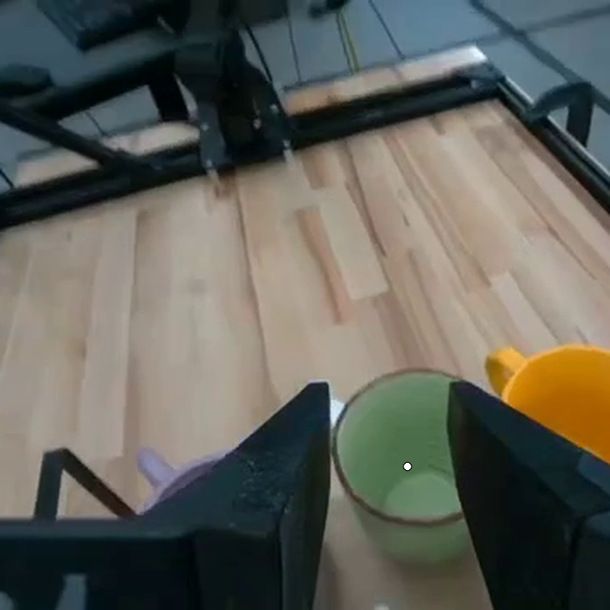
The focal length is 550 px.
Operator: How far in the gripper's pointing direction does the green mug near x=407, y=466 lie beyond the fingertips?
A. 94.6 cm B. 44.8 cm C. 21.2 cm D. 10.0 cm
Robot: C. 21.2 cm
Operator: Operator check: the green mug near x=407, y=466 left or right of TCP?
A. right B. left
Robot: A. right
